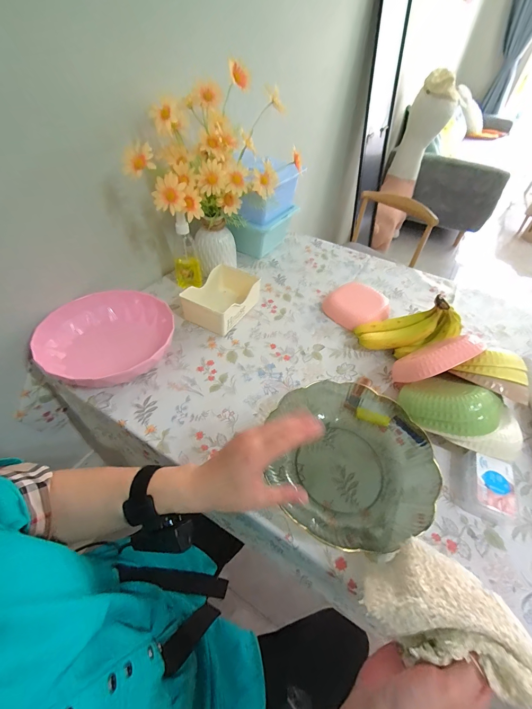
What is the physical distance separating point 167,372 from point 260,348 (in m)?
0.190

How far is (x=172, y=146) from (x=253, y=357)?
16.88 inches

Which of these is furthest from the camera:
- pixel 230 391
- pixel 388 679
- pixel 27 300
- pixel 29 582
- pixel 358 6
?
pixel 358 6

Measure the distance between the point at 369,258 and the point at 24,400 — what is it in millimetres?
926

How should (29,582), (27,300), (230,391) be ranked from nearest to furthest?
(29,582) < (230,391) < (27,300)

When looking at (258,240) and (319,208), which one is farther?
(319,208)

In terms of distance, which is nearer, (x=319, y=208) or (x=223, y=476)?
(x=223, y=476)

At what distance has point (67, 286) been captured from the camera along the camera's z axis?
0.729 metres

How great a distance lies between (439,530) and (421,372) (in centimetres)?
22.3

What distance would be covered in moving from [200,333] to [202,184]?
0.955 ft

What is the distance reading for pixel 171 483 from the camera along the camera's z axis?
347 millimetres

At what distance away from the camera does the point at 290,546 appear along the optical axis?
40.2 centimetres

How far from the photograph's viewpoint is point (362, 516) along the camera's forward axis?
0.415 m

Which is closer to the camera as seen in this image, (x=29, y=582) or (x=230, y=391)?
(x=29, y=582)

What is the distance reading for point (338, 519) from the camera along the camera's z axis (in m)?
0.411

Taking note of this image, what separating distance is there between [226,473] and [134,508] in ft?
0.374

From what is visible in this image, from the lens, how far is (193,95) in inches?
22.56

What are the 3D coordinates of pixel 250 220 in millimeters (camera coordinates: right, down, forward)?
(-38, -322, 727)

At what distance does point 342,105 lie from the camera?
1421 millimetres

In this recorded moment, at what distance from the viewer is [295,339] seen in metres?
0.653

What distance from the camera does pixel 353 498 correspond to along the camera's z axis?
434mm

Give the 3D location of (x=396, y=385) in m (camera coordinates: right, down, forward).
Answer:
(0.250, 0.060, 0.580)

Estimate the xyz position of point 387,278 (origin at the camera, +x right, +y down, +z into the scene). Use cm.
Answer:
(33.7, -21.1, 83.8)
